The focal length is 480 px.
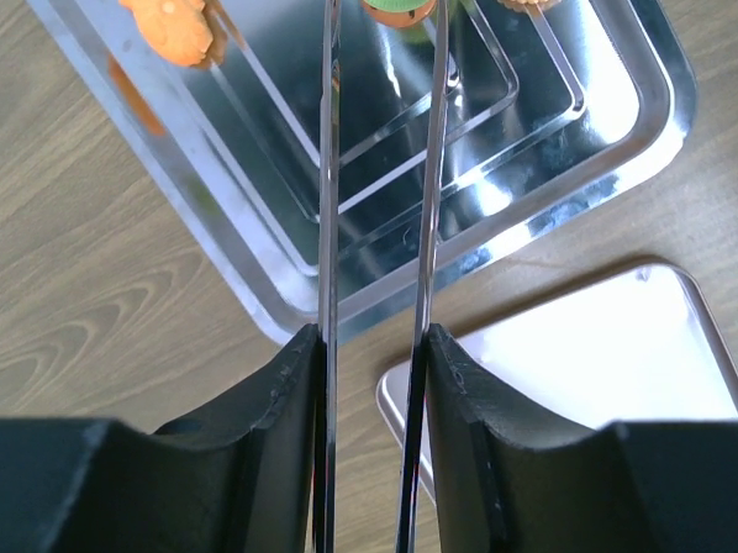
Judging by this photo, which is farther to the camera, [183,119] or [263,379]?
[183,119]

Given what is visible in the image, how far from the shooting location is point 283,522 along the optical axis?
88mm

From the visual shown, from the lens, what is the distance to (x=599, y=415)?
0.281 m

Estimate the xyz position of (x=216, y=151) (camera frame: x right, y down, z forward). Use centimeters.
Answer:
(-8.8, -7.3, 28.1)

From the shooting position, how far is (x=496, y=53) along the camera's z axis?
23.5cm

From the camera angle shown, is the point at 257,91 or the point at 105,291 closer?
the point at 257,91

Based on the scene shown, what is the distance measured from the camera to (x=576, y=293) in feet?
0.854

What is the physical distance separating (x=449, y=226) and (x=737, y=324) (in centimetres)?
16.1

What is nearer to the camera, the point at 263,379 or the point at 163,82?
the point at 263,379

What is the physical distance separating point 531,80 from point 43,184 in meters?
0.304

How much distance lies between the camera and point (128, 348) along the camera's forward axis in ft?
1.117

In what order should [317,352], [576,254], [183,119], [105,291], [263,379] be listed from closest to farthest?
[263,379]
[317,352]
[576,254]
[183,119]
[105,291]

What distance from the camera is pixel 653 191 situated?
0.239 m

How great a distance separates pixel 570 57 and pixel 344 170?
12.6 centimetres

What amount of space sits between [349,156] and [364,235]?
0.147 feet

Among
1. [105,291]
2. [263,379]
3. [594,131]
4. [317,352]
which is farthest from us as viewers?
[105,291]

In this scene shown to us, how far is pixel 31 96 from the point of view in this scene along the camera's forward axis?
0.974 feet

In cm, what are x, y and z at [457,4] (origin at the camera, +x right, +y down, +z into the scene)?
(4.3, -13.2, 23.2)

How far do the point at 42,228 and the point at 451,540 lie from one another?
33.9cm

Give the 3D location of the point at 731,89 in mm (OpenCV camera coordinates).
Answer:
(169, -87, 219)

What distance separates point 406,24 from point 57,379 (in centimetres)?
34.9

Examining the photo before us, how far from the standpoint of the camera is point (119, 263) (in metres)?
0.320

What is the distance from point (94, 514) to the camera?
0.038 metres
